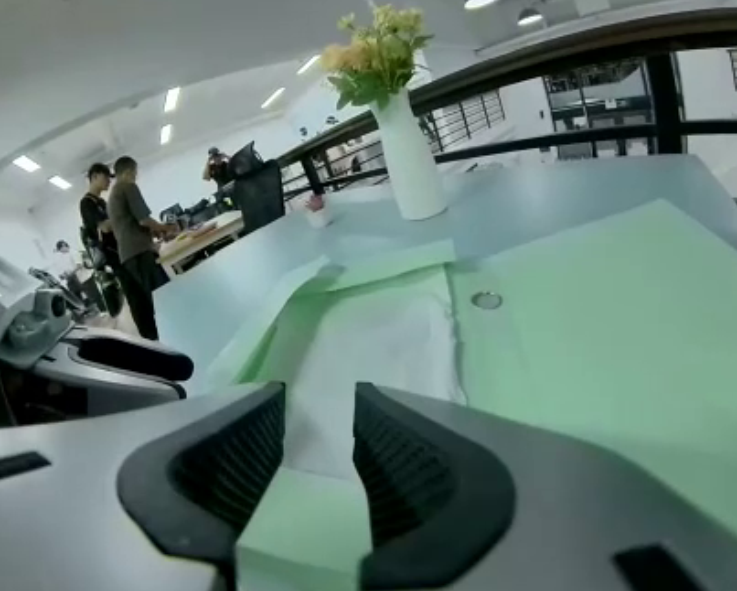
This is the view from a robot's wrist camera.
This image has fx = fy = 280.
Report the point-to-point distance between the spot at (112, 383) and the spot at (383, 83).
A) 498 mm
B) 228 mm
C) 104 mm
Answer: A
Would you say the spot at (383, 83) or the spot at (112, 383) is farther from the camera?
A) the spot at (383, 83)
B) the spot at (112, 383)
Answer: A
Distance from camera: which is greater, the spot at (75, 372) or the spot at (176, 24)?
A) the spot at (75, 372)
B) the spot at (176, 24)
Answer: B
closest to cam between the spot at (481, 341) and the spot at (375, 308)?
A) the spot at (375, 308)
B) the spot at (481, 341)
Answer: B
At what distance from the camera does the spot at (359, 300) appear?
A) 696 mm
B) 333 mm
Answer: B
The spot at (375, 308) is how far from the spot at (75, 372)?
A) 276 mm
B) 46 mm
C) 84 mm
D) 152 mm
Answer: A
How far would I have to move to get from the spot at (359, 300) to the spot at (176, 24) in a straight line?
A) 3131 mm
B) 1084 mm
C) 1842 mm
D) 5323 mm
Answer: A
